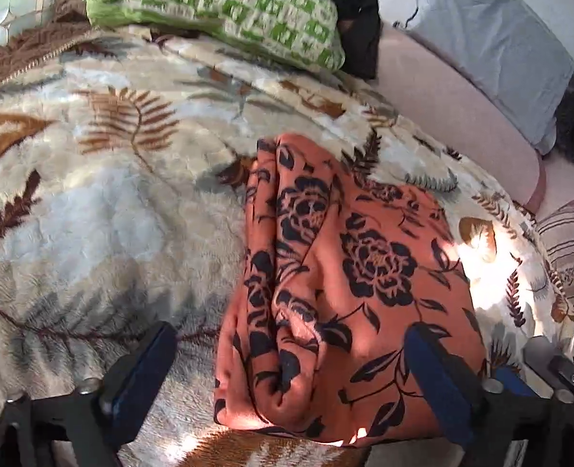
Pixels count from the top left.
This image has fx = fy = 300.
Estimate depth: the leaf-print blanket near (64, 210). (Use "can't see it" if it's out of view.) 17.4 centimeters
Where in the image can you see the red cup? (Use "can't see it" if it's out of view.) can't see it
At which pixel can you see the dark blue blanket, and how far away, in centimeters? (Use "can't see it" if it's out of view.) can't see it
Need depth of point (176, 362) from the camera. 15.8 centimeters
